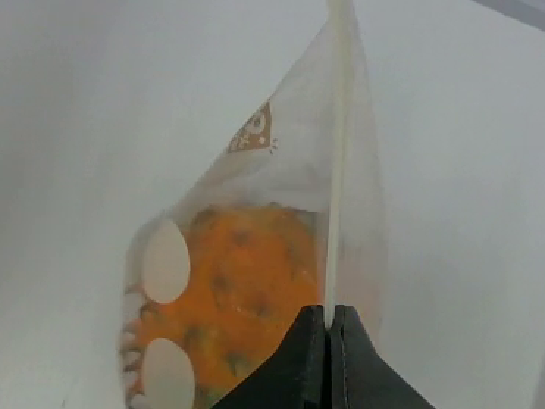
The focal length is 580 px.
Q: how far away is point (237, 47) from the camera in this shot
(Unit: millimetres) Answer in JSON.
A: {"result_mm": 477}
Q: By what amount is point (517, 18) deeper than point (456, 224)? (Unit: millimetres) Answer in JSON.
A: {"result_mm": 69}
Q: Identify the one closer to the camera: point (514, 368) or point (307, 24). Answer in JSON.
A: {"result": "point (514, 368)"}
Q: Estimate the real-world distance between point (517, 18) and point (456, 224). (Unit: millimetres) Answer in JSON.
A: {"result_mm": 212}
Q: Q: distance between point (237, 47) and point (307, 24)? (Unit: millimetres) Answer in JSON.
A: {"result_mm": 64}
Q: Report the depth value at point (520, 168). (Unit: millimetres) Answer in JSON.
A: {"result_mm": 466}
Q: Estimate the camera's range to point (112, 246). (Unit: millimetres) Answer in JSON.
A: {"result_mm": 419}
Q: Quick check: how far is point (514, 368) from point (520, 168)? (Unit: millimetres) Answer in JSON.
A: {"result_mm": 165}
